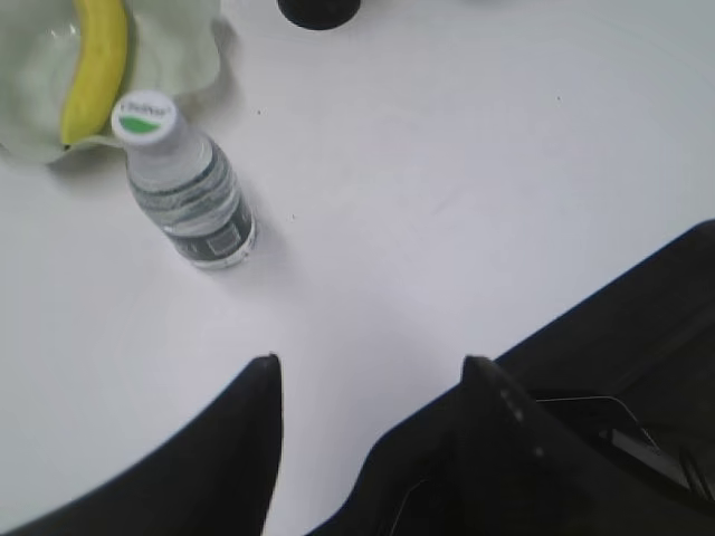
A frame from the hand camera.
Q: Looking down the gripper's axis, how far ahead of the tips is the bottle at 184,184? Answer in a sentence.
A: The fingertips would come level with the bottle at 184,184 after a forward move of 19.1 centimeters.
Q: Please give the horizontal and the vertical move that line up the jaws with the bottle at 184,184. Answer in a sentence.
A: Relative to where the gripper currently aims, the bottle at 184,184 lies 9.8 centimeters to the left and 0.0 centimeters up.
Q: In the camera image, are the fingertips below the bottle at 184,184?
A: Yes.
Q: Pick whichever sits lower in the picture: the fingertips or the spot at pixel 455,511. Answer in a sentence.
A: The spot at pixel 455,511 is lower in the picture.
